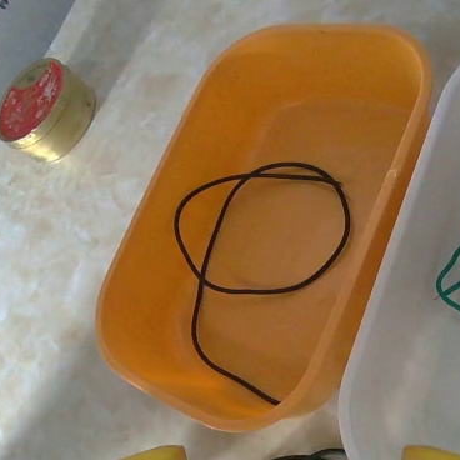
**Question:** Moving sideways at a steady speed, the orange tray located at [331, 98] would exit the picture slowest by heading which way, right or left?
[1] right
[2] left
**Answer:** [2]

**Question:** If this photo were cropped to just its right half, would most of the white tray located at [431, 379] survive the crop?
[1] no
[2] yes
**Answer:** [2]

